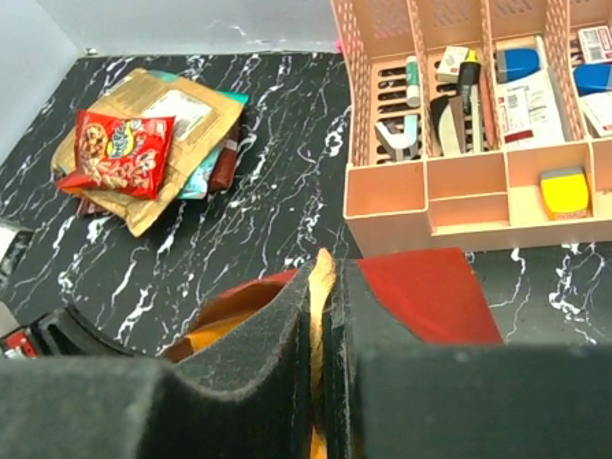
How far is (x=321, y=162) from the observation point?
0.699 m

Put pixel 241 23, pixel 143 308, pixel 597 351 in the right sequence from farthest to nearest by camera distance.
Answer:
1. pixel 241 23
2. pixel 143 308
3. pixel 597 351

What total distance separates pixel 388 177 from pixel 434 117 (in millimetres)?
144

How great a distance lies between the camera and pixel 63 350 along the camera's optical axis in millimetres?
276

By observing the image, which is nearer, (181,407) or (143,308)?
(181,407)

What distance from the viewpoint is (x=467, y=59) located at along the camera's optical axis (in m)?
0.683

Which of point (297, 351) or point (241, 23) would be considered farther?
point (241, 23)

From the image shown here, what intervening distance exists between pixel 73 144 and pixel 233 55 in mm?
287

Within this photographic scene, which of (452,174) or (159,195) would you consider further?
(159,195)

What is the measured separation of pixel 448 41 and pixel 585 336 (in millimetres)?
425

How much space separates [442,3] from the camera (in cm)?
65.8

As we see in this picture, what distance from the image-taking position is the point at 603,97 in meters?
0.561

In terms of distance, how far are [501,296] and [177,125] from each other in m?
0.458

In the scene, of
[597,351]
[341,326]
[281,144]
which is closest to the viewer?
[597,351]

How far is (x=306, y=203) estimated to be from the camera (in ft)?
2.201

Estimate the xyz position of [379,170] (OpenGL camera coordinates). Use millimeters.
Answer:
(77, 61, -551)

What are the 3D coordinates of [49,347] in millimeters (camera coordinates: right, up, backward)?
(-123, -57, -273)

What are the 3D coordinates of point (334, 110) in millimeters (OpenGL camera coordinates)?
(41, 166, -744)

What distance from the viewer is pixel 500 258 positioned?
0.550 m

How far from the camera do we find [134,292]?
68.1 cm

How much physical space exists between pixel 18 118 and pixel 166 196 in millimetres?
436

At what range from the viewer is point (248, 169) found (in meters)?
0.734

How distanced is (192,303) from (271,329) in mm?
565
